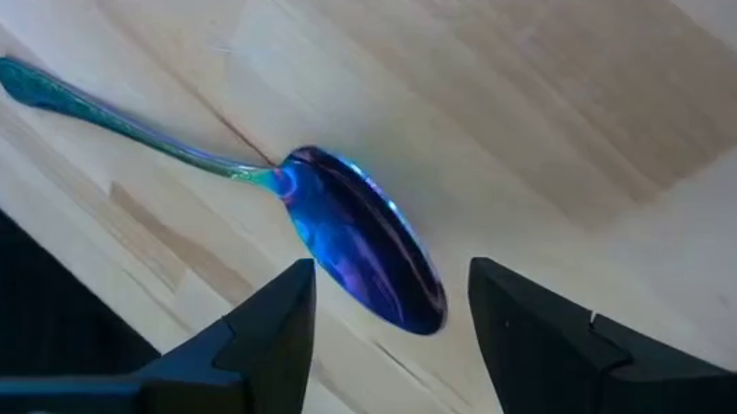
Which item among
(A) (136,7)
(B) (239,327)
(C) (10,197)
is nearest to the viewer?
(B) (239,327)

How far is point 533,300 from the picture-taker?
0.081 meters

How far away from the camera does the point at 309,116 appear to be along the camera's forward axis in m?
0.124

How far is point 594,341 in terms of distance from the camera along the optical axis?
0.218 ft

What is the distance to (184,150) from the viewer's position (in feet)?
0.504

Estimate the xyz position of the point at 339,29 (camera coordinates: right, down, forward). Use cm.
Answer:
(-0.7, -4.2, 10.7)

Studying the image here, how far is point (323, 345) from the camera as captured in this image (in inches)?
7.10

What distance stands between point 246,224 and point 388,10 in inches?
3.71

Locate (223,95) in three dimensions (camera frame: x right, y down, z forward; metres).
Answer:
(-0.044, -0.034, 0.135)

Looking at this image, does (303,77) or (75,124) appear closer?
(303,77)

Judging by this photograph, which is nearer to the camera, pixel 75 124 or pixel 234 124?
pixel 234 124

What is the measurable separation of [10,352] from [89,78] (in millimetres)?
573

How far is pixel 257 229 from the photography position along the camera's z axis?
0.161 meters

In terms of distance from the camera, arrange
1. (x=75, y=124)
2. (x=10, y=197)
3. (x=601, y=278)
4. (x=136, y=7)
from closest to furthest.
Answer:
(x=601, y=278), (x=136, y=7), (x=75, y=124), (x=10, y=197)

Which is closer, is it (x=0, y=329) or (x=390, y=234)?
(x=390, y=234)

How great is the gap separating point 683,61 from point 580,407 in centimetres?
6.2

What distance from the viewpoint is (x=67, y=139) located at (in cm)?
19.2

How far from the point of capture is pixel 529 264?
0.381 feet

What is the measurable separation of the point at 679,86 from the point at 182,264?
0.189 metres

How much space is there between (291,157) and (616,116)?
0.269 feet

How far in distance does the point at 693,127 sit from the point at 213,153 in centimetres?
13.1

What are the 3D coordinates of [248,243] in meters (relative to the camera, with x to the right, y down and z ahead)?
(-0.045, 0.014, 0.169)

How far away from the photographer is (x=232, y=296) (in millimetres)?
194
